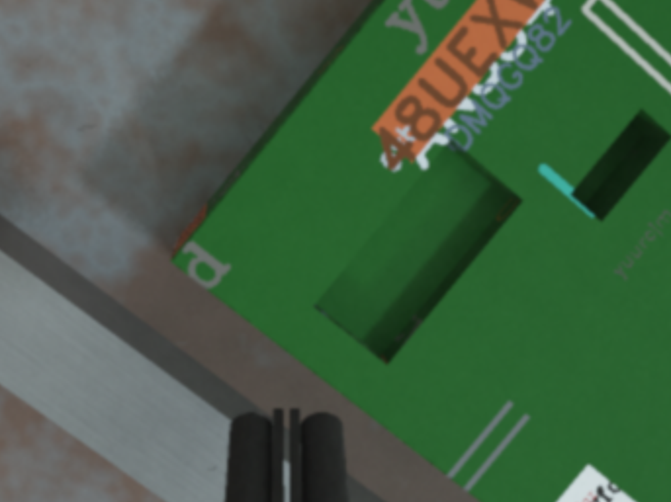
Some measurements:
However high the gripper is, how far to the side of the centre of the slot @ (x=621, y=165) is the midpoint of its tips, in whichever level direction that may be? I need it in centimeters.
8.5

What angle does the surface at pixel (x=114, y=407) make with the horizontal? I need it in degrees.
0

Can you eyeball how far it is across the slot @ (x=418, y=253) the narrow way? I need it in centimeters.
2.1

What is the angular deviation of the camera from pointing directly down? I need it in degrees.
13

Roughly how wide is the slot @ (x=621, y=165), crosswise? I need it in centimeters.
0.9

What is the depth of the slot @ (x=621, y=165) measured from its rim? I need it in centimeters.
1.2

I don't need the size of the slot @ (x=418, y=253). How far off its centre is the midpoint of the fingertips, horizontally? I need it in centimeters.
3.8

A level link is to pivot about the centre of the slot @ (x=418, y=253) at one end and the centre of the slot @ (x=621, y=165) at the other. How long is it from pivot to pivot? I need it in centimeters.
4.7

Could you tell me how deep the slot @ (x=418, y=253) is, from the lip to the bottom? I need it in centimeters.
0.7

